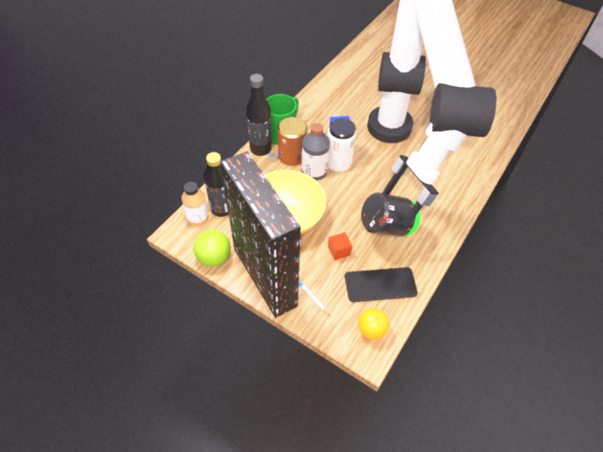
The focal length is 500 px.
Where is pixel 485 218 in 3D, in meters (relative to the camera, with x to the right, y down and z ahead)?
(0.872, -0.034, 2.389)

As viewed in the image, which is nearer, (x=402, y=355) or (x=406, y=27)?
(x=406, y=27)

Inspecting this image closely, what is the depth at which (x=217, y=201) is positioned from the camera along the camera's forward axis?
117.4cm

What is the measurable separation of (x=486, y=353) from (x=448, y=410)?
11.49 inches

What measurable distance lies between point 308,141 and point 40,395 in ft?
4.748

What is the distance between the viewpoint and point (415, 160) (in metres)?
1.048

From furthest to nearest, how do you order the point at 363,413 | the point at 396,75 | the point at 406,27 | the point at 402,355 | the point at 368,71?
the point at 402,355 > the point at 363,413 > the point at 368,71 > the point at 396,75 > the point at 406,27

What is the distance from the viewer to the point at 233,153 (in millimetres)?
2600

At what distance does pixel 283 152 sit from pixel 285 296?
16.95 inches

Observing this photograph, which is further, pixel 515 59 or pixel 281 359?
pixel 281 359

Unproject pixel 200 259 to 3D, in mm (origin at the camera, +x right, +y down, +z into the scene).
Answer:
(-222, 73, 1100)

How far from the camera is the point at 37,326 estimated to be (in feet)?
6.635

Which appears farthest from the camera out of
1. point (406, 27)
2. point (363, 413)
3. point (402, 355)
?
point (402, 355)

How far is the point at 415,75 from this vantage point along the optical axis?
1219mm

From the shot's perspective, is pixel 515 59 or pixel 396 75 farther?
pixel 515 59

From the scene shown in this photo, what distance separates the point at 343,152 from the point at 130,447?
1.300 m

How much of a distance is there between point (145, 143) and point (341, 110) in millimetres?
1498

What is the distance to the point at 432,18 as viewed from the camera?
0.999m

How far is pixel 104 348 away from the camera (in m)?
1.976

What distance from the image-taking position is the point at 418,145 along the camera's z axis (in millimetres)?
1379

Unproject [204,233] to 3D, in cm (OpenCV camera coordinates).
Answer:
(-21.4, 1.6, 110.9)

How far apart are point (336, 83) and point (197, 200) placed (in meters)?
0.640

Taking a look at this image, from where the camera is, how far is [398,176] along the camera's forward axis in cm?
111.2
